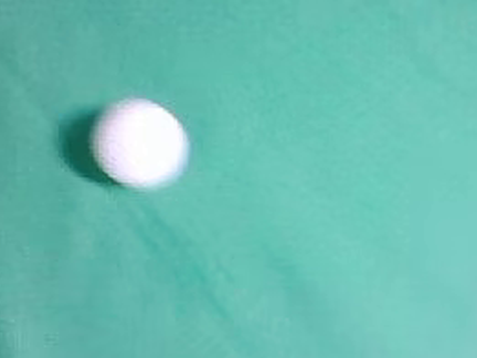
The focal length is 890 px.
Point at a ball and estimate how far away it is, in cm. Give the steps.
Location: (139, 143)
Edge pixels: (90, 143), (189, 143)
Size in the image = 189 - 90 = 99 px
True size ≈ 5.0 cm
Distance = focal length · true size / size in the image = 890 · 5.0 / 99 = 44.9 cm
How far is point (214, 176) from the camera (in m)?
0.46
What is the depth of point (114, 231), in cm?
46.0
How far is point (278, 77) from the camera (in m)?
0.48
